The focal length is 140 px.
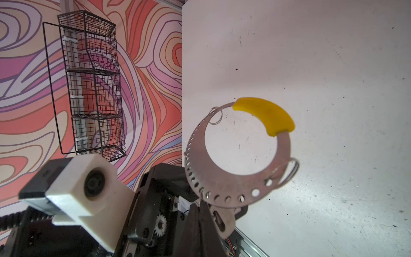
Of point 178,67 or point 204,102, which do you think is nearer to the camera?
point 204,102

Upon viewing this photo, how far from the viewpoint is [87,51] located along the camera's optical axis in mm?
456

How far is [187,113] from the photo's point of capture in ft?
2.027

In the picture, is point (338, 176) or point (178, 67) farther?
point (178, 67)

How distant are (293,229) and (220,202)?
1.101 feet

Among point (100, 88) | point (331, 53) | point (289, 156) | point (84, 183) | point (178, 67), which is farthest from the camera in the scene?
point (178, 67)

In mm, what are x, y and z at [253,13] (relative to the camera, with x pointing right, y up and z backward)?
(135, 256, -342)

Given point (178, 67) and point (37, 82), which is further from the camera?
point (178, 67)

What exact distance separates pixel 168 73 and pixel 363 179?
25.73 inches

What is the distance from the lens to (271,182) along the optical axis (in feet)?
0.241

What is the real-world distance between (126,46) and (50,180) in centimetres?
58.4

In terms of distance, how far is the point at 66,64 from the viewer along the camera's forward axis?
433mm

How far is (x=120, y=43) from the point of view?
531 mm

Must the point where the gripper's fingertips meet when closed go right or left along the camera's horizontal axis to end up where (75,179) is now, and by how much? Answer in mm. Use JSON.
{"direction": "left", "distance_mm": 78}

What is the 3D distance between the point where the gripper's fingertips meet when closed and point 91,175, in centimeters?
8.0

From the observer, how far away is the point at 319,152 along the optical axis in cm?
26.0

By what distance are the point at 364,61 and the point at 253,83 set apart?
0.181m

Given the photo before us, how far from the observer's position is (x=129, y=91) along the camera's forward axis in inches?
22.48

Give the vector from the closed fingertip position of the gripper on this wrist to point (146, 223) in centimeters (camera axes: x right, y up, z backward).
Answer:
(-4.7, -3.5, -4.4)

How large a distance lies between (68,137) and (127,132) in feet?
0.600

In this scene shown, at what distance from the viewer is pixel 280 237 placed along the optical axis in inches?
12.99

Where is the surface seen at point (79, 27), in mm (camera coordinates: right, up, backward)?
(-361, 288, -439)

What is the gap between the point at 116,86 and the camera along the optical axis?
1.766 ft

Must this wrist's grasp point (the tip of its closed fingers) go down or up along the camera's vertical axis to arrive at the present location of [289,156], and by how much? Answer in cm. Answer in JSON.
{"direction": "up", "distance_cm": 3.6}

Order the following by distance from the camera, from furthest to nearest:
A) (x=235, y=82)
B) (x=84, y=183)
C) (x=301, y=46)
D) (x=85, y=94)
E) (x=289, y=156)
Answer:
1. (x=85, y=94)
2. (x=235, y=82)
3. (x=301, y=46)
4. (x=84, y=183)
5. (x=289, y=156)

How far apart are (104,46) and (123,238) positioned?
0.566 metres

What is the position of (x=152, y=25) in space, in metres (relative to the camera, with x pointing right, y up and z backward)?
(-0.182, 0.391, -0.583)
